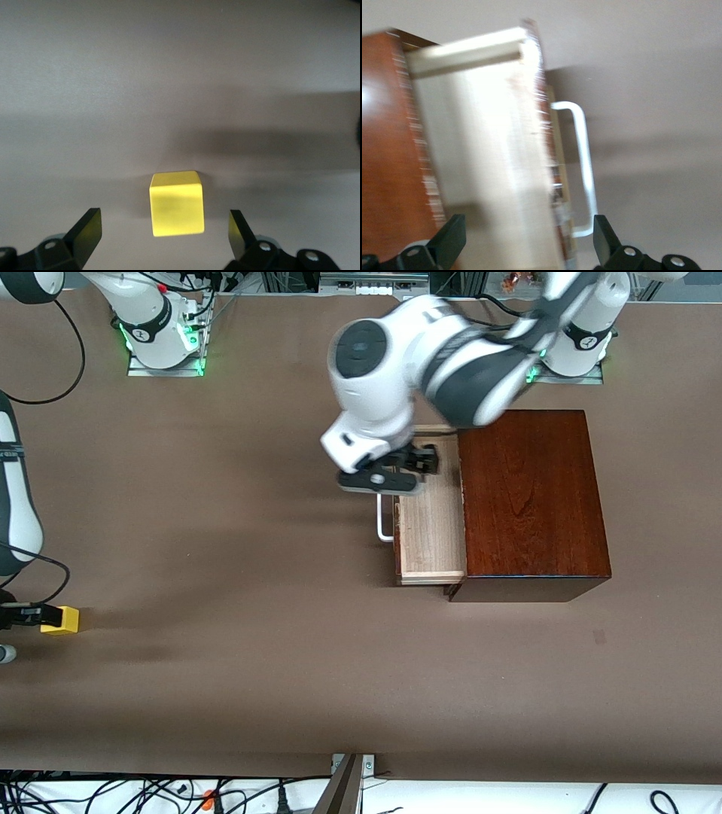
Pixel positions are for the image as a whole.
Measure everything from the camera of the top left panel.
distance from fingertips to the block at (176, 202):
1.7 in
